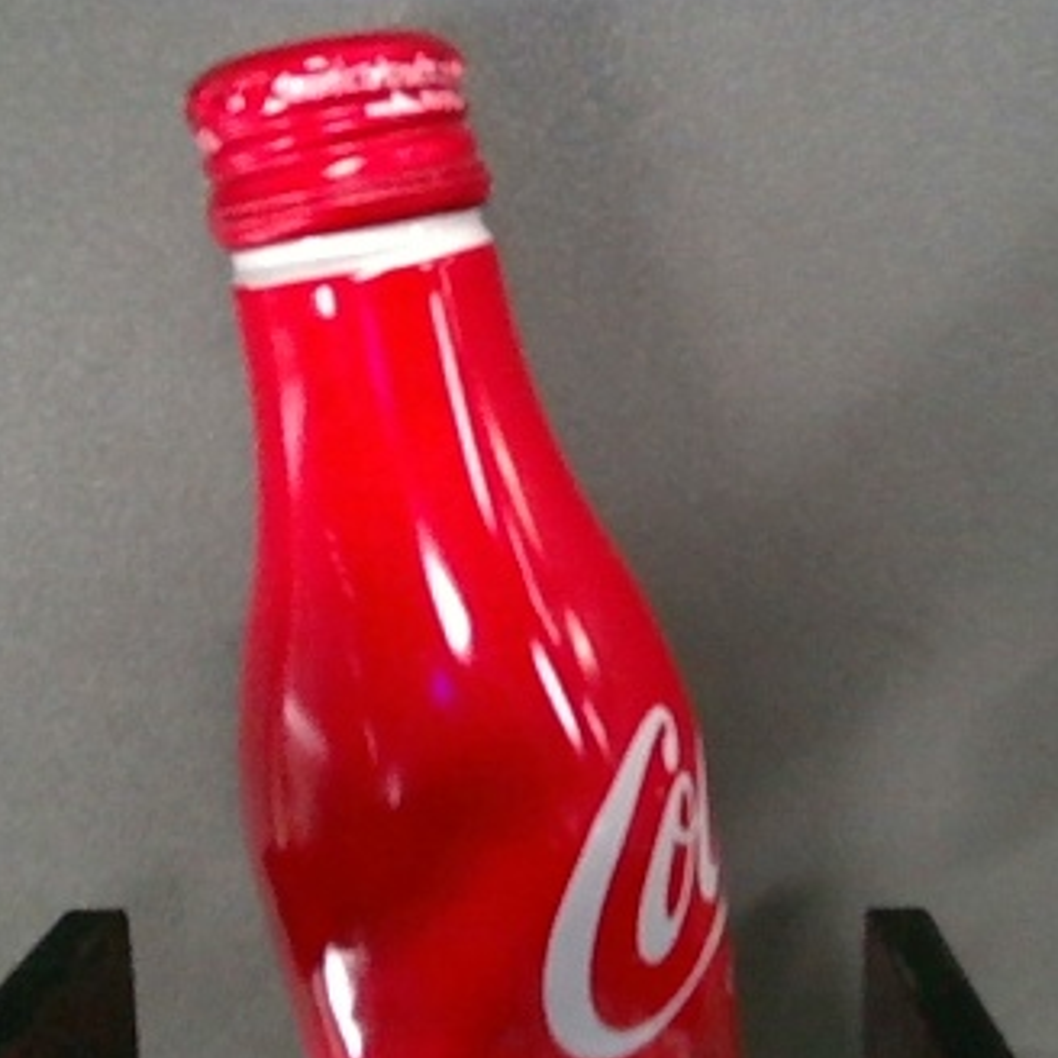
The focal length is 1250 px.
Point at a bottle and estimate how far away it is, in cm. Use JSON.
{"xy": [472, 759], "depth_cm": 11.0}
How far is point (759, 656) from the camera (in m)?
0.16
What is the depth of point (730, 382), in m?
0.15
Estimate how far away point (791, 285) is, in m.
0.15
